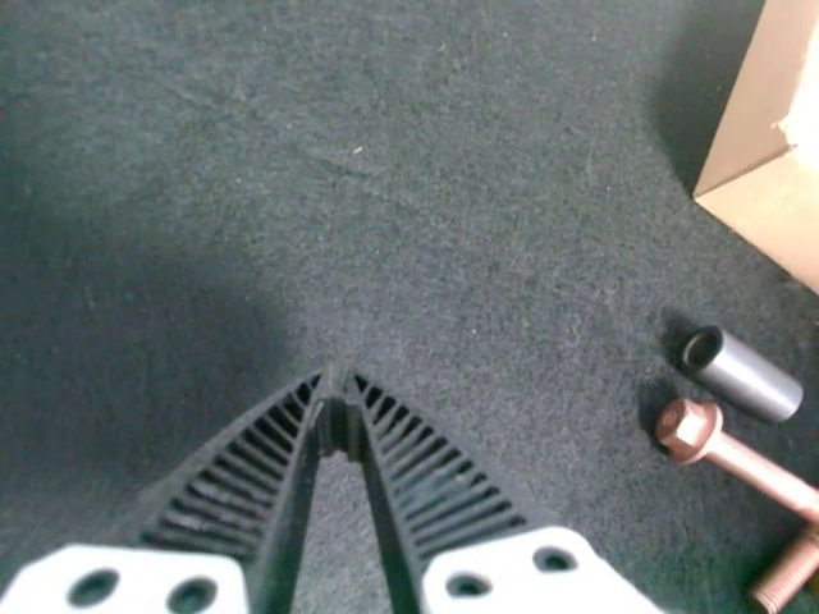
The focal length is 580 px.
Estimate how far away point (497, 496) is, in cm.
8.9
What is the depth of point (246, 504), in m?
0.088
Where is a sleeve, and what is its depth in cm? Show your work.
Pixel: (744, 372)
Edge pixels: (726, 399), (757, 353)
Size in pixels = √((757 − 726)² + (399 − 353)²) = 55 px
Actual size ≈ 1.6 cm
Distance from the camera = focal length × actual size / size in pixels = 580 × 1.6 / 55 = 16.9 cm
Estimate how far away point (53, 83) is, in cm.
14.2
